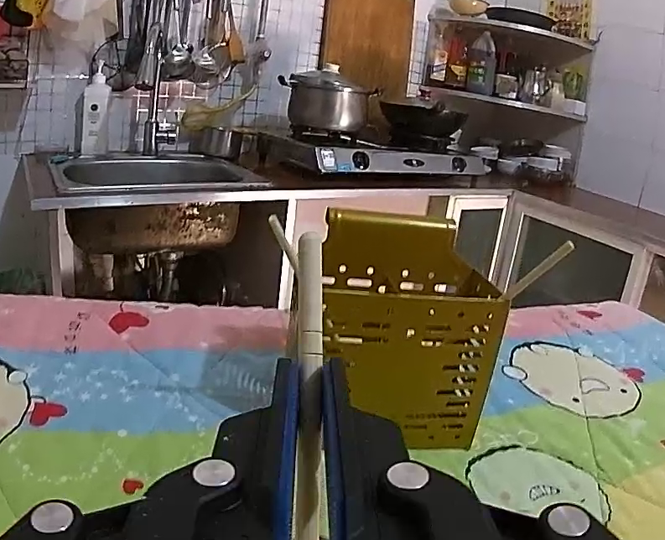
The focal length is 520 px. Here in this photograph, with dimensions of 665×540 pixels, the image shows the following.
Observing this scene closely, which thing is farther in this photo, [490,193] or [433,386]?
[490,193]

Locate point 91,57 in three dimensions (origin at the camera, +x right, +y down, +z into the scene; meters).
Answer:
(-0.719, -0.635, 1.343)

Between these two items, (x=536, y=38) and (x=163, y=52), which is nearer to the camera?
(x=163, y=52)

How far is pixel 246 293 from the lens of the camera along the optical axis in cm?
149.9

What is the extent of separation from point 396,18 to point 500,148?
78.9 cm

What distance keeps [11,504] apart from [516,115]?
2.424 meters

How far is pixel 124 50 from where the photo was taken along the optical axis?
53.45 inches

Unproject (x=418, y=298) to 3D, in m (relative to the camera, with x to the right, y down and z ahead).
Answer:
(0.058, 0.019, 0.344)

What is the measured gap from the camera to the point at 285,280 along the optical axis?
1335 millimetres

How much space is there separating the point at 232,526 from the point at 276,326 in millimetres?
460

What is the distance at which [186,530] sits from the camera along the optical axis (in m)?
0.067

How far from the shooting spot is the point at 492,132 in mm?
2367

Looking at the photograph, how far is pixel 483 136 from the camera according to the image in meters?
2.382

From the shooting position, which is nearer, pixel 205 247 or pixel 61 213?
pixel 61 213

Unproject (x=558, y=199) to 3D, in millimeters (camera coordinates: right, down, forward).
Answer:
(805, -244, 1706)

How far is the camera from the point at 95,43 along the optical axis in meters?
1.273

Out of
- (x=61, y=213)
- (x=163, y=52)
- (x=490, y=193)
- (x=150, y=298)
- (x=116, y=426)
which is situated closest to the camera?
(x=116, y=426)

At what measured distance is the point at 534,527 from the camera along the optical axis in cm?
7.0

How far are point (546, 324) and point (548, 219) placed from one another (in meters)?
1.182

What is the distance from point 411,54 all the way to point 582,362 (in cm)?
180.3

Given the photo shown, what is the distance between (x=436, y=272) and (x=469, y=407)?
11.4 cm

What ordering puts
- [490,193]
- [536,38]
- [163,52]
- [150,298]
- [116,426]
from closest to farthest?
[116,426]
[163,52]
[150,298]
[490,193]
[536,38]

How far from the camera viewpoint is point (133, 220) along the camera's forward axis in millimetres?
1123
